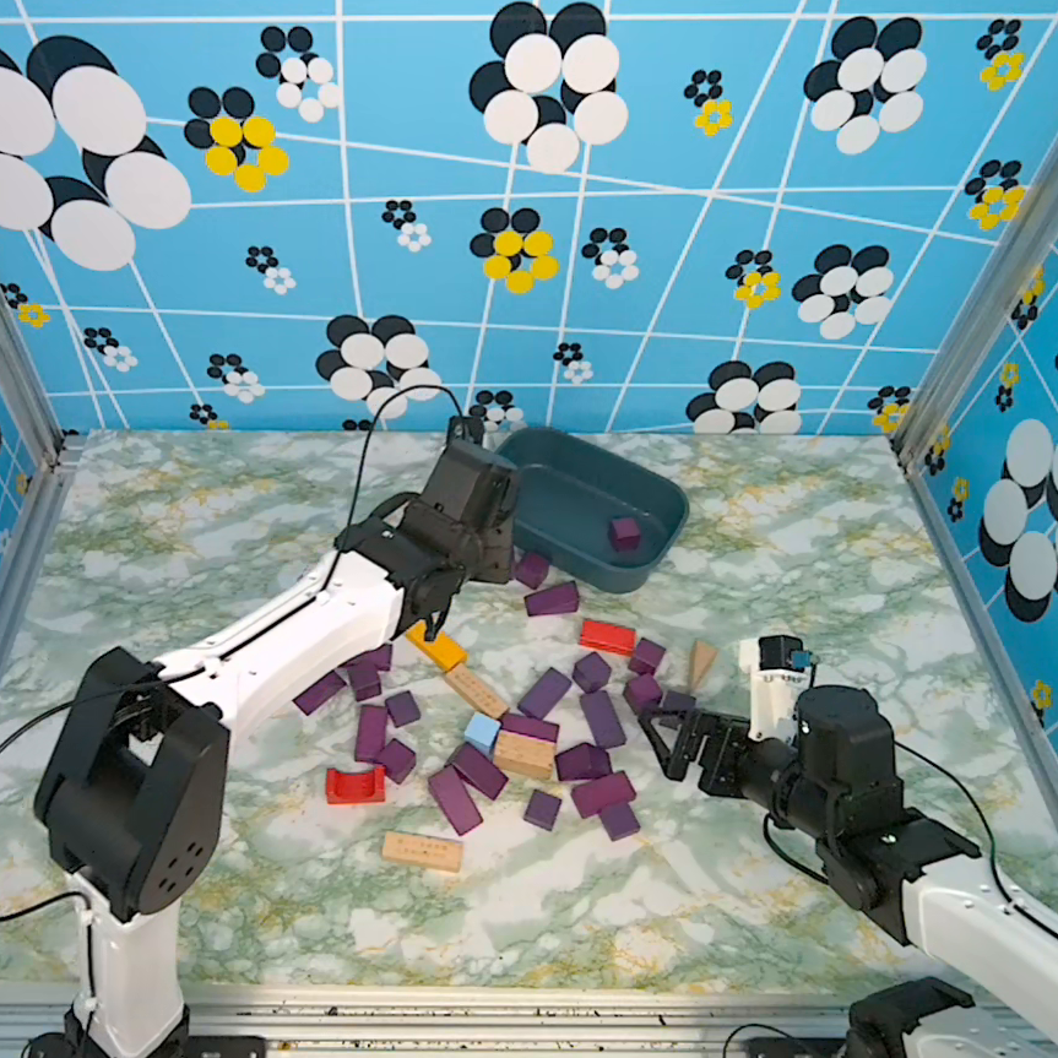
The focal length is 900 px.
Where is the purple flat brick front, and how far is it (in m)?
(590, 796), 0.917 m
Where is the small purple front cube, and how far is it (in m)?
(541, 812), 0.899 m
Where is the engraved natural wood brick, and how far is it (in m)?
(471, 689), 0.980 m
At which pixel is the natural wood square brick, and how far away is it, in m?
(515, 754), 0.918 m
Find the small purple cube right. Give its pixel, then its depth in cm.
(618, 820), 89.4 cm
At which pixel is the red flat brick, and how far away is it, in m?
(617, 639), 1.014 m
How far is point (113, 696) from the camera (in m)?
0.495
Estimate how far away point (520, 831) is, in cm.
89.8
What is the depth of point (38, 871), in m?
0.871
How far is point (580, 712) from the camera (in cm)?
97.7
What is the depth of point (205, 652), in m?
0.533
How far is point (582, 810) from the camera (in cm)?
90.4
